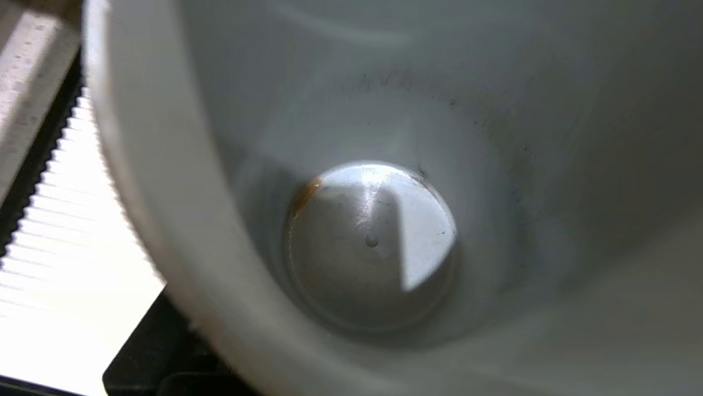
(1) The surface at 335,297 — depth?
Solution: Looks like 15.0cm.
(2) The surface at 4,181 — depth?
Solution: Looks like 20.9cm.
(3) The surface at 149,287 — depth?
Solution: Looks like 16.3cm.
